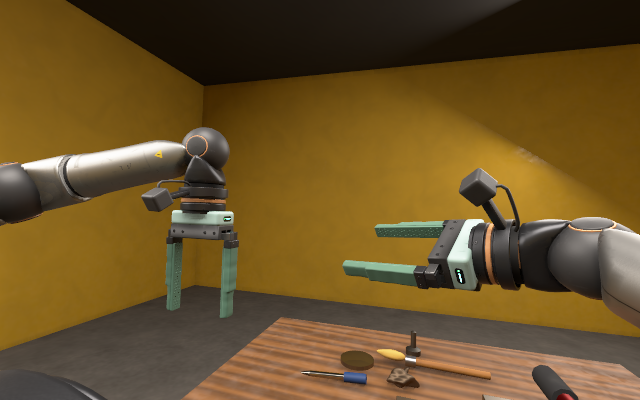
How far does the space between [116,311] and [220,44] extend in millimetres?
3373

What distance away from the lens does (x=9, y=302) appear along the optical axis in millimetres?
2570

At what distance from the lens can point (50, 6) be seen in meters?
2.81

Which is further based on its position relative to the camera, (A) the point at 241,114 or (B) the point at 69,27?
(A) the point at 241,114

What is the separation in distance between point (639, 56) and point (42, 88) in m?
6.11

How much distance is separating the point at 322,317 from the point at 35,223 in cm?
295.4

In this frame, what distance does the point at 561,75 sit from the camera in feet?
11.63

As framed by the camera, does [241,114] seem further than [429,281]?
Yes

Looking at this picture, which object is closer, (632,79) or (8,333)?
(8,333)

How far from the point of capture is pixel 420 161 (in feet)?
12.93

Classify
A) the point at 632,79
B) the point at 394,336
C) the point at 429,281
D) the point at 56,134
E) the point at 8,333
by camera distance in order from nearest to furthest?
the point at 429,281
the point at 394,336
the point at 8,333
the point at 56,134
the point at 632,79

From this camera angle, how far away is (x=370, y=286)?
159.64 inches

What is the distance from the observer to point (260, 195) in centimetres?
456.1

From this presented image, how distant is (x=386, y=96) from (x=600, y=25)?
7.286ft

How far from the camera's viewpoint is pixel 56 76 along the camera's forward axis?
2.88 meters

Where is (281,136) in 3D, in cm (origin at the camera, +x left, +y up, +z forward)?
(57.1, 94.2, 450.4)

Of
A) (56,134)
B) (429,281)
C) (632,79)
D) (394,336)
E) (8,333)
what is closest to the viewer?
(429,281)

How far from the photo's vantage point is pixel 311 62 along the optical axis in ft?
13.19

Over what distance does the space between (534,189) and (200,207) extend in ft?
13.61

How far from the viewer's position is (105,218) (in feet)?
11.06

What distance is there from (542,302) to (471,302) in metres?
0.75

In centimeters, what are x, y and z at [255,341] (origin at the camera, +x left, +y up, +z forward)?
(22.8, -50.1, 107.4)

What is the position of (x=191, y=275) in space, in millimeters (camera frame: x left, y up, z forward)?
(2007, -1179, 4740)
